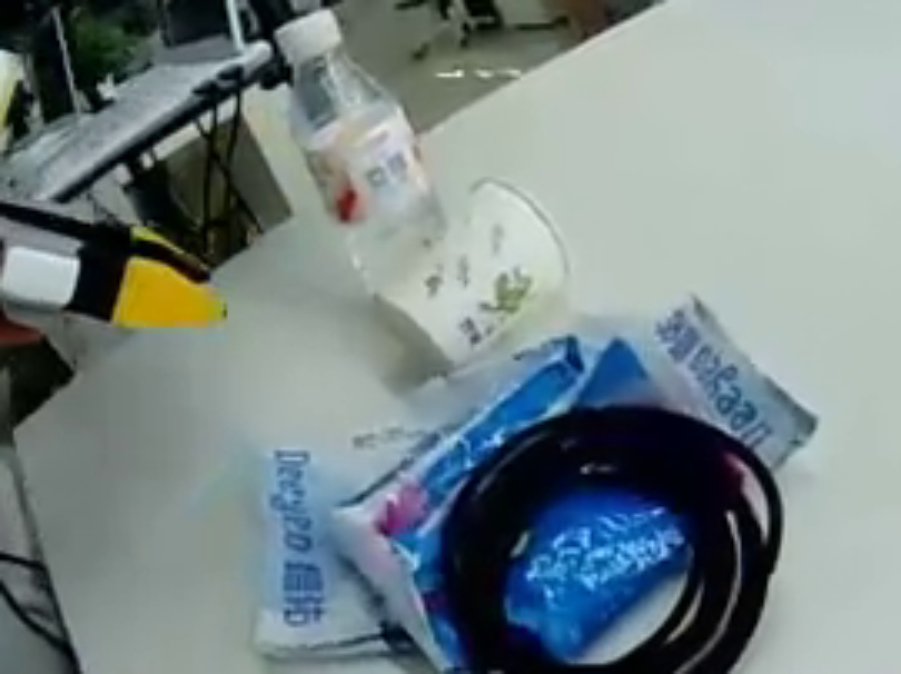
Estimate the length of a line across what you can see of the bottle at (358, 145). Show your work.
Actual size ≈ 5.7 cm
Edge pixels: (308, 168), (409, 123)
Apparent size = sqrt((409 - 308)^2 + (168 - 123)^2) = 111 px
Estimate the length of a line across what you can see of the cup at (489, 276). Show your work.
Actual size ≈ 8.6 cm
Edge pixels: (418, 348), (545, 221)
Apparent size = sqrt((545 - 418)^2 + (348 - 221)^2) = 180 px
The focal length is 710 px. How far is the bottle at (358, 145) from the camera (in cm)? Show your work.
Depth = focal length * actual size / apparent size = 710 * 5.7 / 111 = 36.5 cm
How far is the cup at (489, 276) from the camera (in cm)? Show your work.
Depth = focal length * actual size / apparent size = 710 * 8.6 / 180 = 33.9 cm
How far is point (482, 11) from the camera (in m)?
4.129
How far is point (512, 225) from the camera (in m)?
0.319
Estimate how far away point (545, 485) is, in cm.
24.0
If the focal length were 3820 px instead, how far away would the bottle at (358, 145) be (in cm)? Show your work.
Depth = focal length * actual size / apparent size = 3820 * 5.7 / 111 = 196.2 cm
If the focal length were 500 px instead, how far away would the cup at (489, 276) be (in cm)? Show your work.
Depth = focal length * actual size / apparent size = 500 * 8.6 / 180 = 23.9 cm
